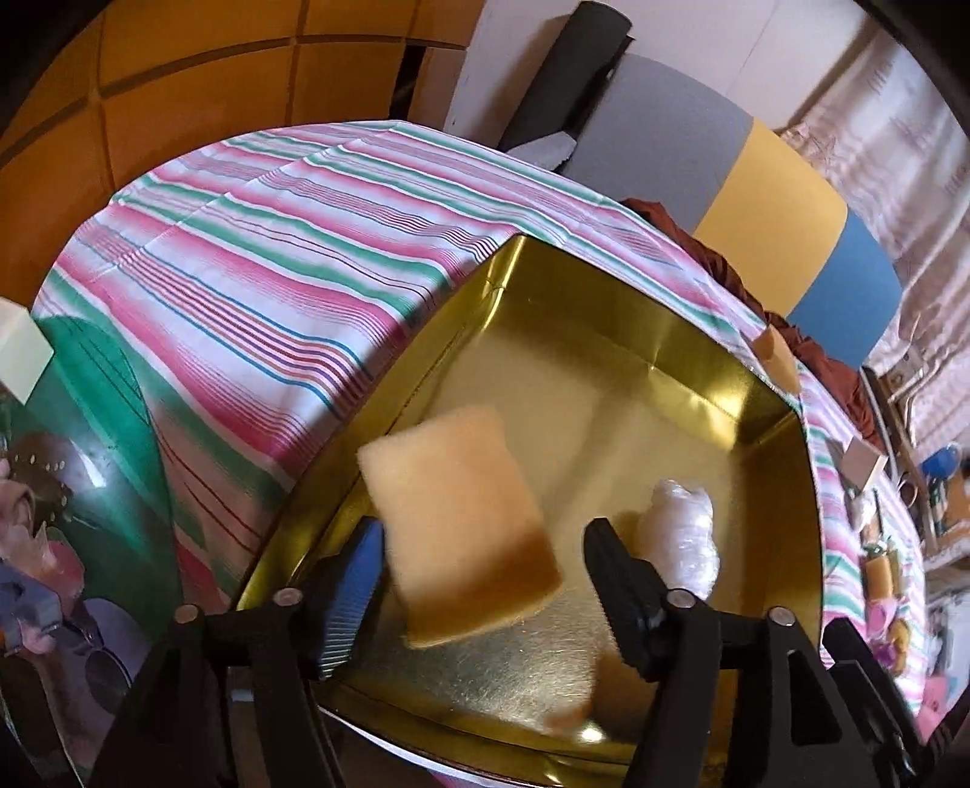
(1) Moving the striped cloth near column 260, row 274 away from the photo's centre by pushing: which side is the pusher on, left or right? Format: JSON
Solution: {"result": "right"}
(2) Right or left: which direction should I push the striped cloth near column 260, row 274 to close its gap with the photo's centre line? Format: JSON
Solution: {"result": "right"}
